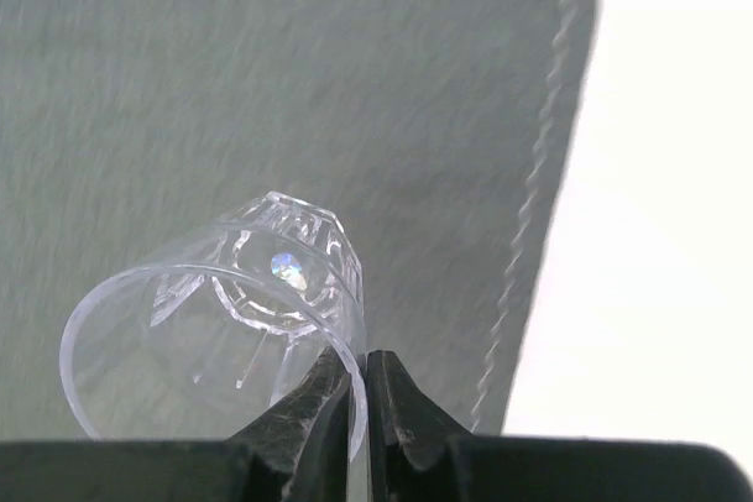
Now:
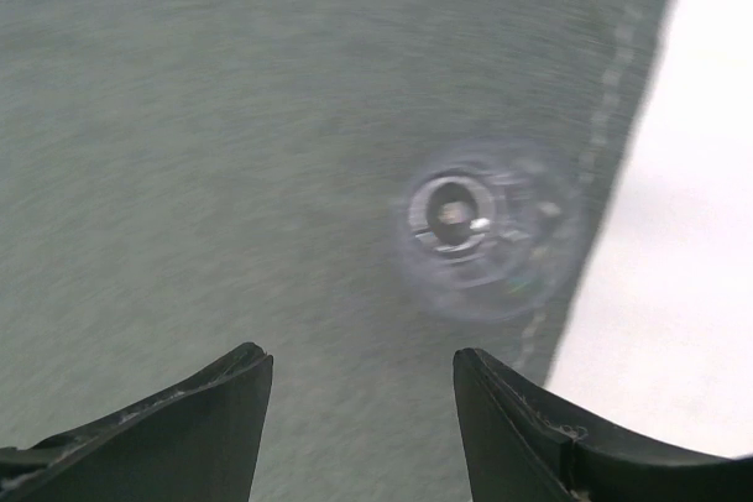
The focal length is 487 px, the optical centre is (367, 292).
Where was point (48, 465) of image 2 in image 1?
on the gripper
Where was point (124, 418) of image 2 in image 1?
on the gripper
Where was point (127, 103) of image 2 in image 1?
[117, 85]
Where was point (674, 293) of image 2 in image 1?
[628, 215]
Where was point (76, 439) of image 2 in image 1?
on the gripper
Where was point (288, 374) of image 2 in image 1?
hidden
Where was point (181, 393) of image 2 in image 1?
on the gripper
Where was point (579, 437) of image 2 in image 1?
on the gripper
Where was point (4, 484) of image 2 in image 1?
on the gripper
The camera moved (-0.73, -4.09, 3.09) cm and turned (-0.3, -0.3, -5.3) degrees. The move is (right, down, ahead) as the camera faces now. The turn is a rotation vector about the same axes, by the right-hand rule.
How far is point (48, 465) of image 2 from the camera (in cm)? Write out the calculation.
Same point in image 1: it moves with the camera, so can't triangulate
Depth ≈ 5.3 cm
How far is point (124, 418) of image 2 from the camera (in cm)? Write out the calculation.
Same point in image 1: it moves with the camera, so can't triangulate
Depth ≈ 8.5 cm
